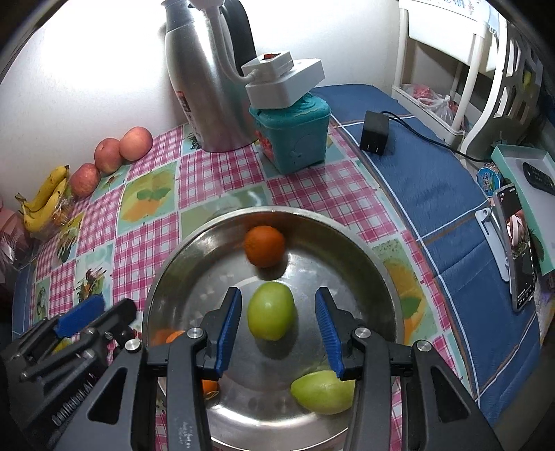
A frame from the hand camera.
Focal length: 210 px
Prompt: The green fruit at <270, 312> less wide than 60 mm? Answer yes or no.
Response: yes

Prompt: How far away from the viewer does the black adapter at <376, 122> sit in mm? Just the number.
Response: 248

